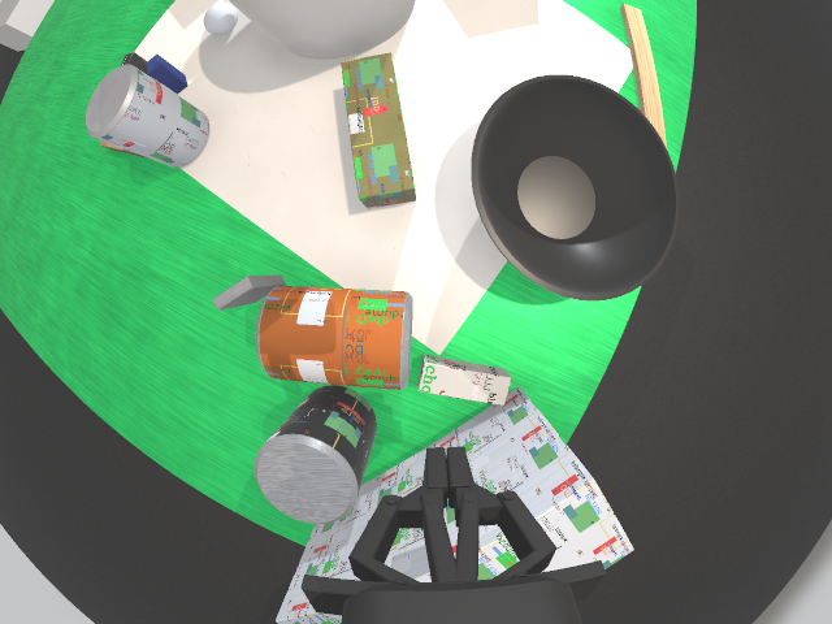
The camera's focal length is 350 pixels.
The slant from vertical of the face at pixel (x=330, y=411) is 0 deg.
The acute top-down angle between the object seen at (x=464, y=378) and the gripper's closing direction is 12 deg.
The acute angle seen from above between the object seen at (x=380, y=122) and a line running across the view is 81 deg.
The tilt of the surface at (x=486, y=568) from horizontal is 0 deg.
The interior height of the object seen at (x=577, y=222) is 6cm.
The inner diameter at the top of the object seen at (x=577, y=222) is 17cm.
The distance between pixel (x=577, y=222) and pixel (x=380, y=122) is 19cm.
